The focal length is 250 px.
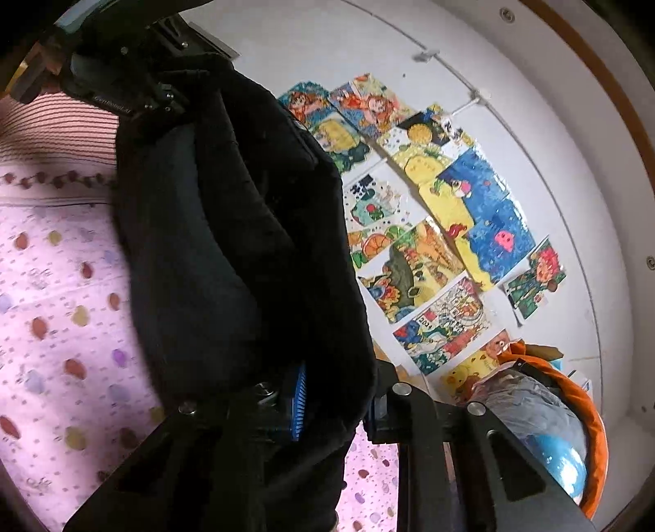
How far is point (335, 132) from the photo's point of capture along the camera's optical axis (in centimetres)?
90.3

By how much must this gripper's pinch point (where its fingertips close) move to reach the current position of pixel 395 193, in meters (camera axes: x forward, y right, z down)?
(0.775, 0.244, -0.347)

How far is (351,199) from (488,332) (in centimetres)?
79.3

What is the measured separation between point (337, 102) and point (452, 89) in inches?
20.14

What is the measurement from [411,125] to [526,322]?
0.952 m

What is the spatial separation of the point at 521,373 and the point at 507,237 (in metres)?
0.571

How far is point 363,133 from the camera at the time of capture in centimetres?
88.2

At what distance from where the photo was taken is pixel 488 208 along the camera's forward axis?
2.712 ft

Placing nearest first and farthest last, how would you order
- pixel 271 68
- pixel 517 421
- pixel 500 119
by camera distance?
pixel 517 421 → pixel 500 119 → pixel 271 68

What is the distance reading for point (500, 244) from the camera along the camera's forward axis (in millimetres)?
834

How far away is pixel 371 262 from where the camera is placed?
961 millimetres

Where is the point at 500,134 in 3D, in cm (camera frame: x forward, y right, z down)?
(77.7, 72.0, -59.9)

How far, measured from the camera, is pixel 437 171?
0.846 m

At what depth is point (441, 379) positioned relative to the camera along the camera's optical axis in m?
0.978

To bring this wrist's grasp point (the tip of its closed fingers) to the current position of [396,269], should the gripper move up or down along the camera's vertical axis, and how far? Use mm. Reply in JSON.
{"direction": "up", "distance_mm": 60}

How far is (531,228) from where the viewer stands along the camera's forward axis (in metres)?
0.798

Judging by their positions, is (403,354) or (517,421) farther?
(403,354)

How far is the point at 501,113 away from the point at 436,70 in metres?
0.345

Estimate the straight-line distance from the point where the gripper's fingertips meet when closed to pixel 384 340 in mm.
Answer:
921

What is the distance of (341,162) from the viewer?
36.27 inches

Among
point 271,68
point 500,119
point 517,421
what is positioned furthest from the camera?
point 271,68

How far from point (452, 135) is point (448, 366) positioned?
96.1 cm

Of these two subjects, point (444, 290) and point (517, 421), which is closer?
point (517, 421)

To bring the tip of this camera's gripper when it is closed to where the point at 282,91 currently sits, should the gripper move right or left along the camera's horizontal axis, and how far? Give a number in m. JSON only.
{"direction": "left", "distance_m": 0.216}

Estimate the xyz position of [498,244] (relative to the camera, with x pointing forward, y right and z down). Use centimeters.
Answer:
(83.6, 65.9, -12.5)

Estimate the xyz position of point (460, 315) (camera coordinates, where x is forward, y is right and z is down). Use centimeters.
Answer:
(92.5, 52.3, 15.8)
